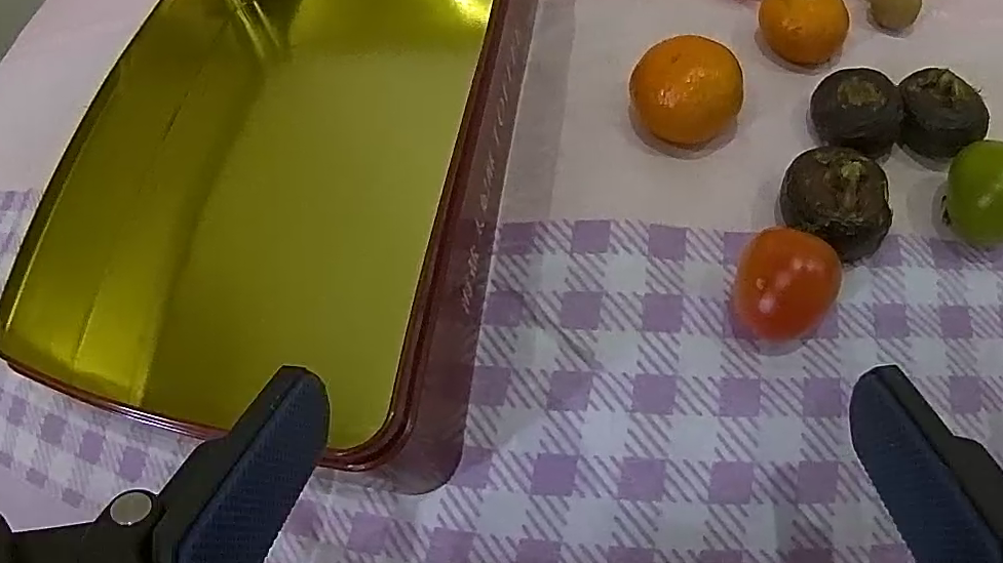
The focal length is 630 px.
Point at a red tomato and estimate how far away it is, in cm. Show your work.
Location: (789, 272)
Edges: (771, 340), (801, 232)
Size in the image = sqrt((801 - 771)^2 + (340 - 232)^2) = 112 px
Physical size ≈ 3.3 cm
Distance = focal length * physical size / size in the image = 630 * 3.3 / 112 = 18.6 cm
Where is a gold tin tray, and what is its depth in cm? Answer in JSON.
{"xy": [276, 184], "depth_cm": 23.3}
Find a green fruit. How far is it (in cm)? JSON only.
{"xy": [990, 202], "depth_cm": 18.1}
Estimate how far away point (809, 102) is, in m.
0.241
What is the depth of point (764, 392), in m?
0.177
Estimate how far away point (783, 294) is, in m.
0.173
